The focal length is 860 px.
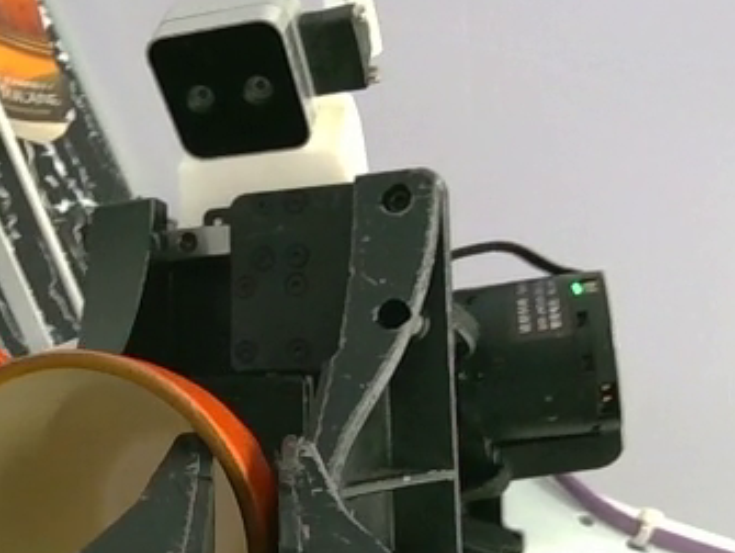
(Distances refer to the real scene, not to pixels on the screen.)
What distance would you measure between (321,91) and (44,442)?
14.8 centimetres

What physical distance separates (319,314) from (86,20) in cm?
66.3

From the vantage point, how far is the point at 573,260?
728 millimetres

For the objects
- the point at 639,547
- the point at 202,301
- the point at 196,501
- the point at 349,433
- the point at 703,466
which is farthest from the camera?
the point at 703,466

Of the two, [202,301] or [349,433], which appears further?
[202,301]

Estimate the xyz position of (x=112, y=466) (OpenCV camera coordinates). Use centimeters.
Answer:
(-4.2, 3.1, 13.6)

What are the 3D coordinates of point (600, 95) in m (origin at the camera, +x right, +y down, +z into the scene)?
(0.177, -0.139, 0.698)

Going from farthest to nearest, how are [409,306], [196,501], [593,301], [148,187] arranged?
1. [148,187]
2. [593,301]
3. [409,306]
4. [196,501]

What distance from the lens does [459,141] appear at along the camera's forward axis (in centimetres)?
73.2

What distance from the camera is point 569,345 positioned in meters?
0.312

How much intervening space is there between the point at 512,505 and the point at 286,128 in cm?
19.3

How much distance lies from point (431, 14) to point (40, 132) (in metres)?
0.325

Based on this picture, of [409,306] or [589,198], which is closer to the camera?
[409,306]

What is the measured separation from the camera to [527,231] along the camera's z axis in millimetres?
733

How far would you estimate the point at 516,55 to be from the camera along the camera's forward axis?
70.8 cm

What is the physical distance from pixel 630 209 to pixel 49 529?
2.086ft

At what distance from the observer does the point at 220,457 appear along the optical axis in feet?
0.407

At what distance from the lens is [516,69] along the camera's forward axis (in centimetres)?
71.0

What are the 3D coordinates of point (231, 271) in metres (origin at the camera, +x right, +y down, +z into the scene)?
(-0.038, -0.001, 0.237)

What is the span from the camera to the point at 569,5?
0.691 m

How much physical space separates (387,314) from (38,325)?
26.3 centimetres

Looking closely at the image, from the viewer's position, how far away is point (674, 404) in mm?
732

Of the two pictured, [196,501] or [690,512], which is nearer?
[196,501]
